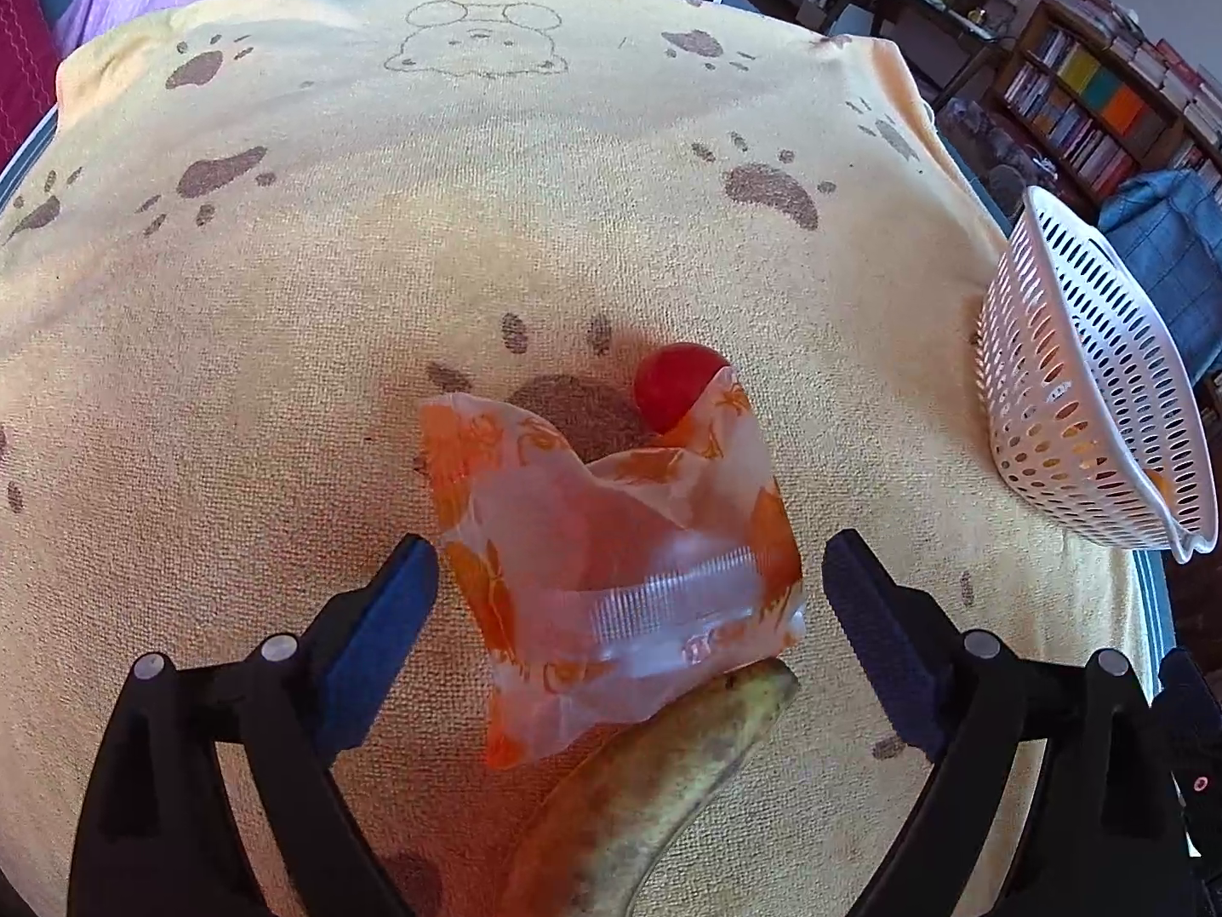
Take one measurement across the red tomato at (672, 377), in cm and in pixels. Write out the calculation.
Real size ≈ 2.6 cm
Edges: (640, 415), (701, 345)
Apparent size = √((701 − 640)² + (415 − 345)²) = 93 px
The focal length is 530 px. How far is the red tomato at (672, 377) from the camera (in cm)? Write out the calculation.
Depth = focal length × real size / apparent size = 530 × 2.6 / 93 = 14.8 cm
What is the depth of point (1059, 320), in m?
0.133
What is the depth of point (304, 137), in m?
0.171
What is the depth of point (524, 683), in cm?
8.4
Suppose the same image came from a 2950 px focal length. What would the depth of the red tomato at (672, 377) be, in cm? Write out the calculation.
Depth = focal length × real size / apparent size = 2950 × 2.6 / 93 = 82.5 cm
